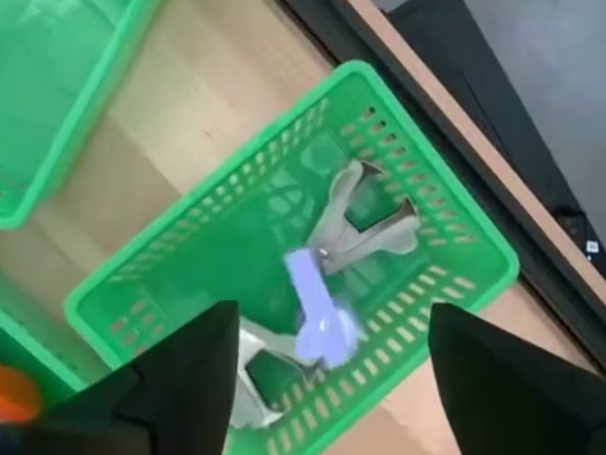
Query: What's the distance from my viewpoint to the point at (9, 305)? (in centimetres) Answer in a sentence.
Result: It's 20.0 centimetres away.
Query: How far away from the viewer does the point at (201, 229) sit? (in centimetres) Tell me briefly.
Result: Looks like 24.4 centimetres.
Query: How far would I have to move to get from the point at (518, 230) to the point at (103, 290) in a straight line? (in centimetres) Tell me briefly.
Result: About 20.2 centimetres.
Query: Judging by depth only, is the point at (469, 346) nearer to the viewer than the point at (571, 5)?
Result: yes
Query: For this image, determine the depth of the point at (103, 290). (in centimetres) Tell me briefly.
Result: Roughly 20.2 centimetres.
